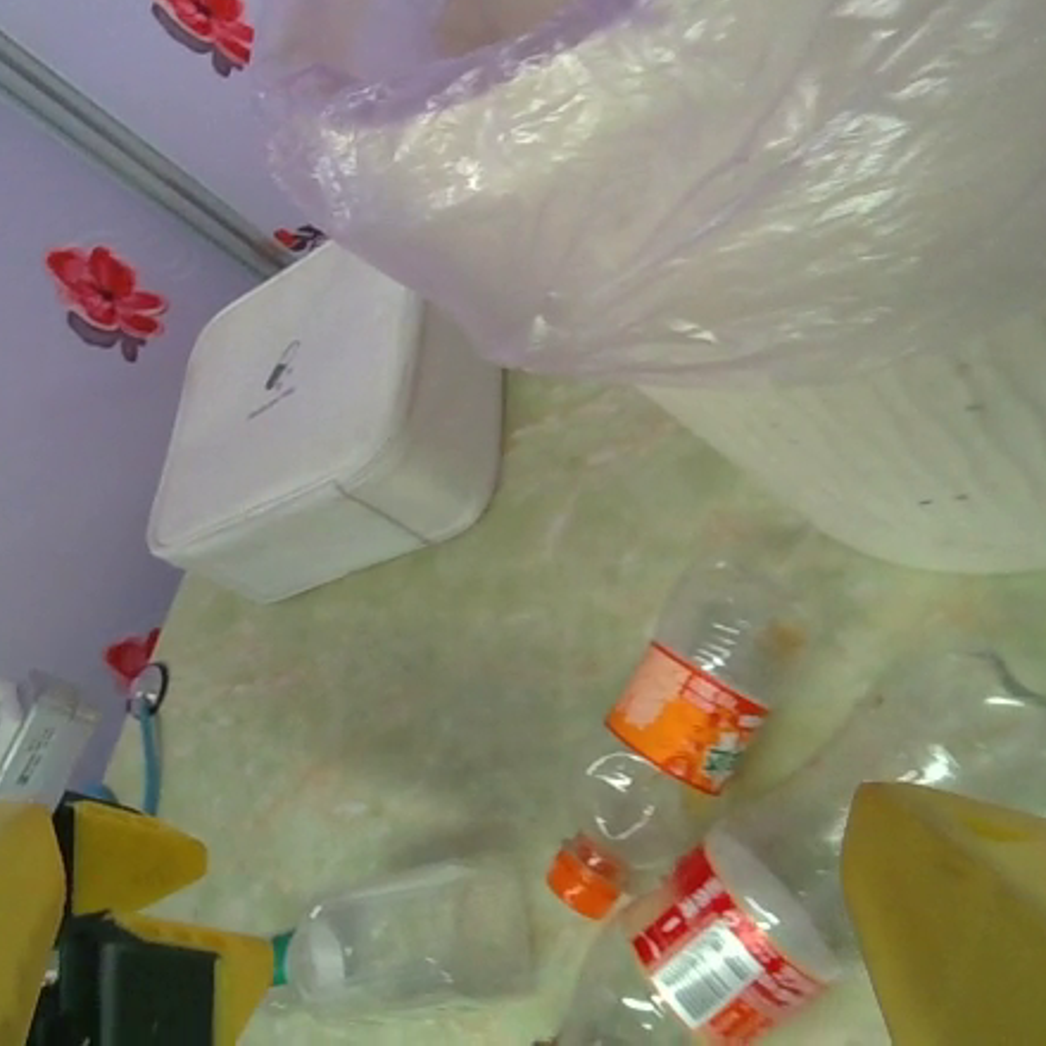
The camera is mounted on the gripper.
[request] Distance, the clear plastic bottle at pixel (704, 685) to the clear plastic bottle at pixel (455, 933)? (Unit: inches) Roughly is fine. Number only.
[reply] 7
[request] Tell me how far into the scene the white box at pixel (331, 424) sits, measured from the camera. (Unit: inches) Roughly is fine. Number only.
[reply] 22
